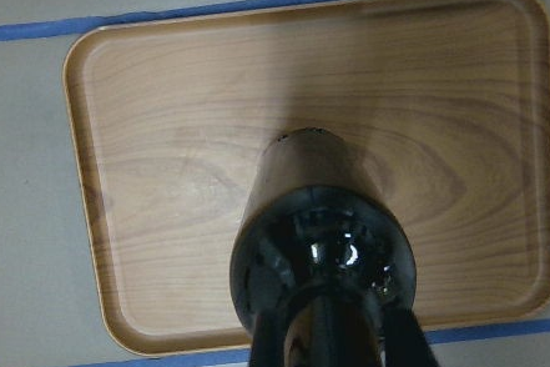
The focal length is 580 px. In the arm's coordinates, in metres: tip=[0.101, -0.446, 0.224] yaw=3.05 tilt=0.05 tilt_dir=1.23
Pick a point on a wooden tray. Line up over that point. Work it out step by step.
Wooden tray: at (430, 80)
Going straight down, the gripper lands at: (333, 345)
Gap right in the picture ≈ 0.077 m
Gap up in the picture ≈ 0.061 m
Picture right, in the arm's axes = (cos(yaw), sin(yaw)) = (cos(3.05), sin(3.05)) = (-0.996, 0.091)
Picture up, in the arm's axes = (-sin(yaw), cos(yaw)) = (-0.091, -0.996)
Move = gap right × picture right + gap up × picture up = 0.077 × (-0.996, 0.091) + 0.061 × (-0.091, -0.996) = (-0.082, -0.054) m
Target = tip + move = (0.101, -0.446) + (-0.082, -0.054) = (0.019, -0.500) m
Length of the move = √((-0.082)² + (-0.054)²) = 0.098 m
Already lined up (within 0.02 m)? 0.098 ≥ 0.02, so no
